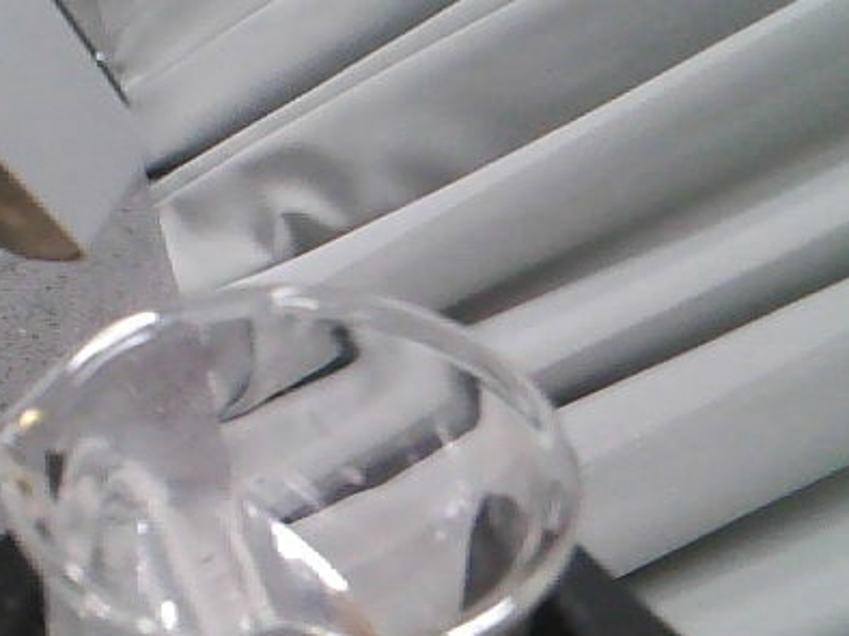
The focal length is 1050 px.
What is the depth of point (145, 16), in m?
0.885
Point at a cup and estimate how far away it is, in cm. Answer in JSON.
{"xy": [291, 503], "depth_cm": 12.6}
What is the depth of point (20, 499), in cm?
9.6
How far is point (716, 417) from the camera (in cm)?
55.6
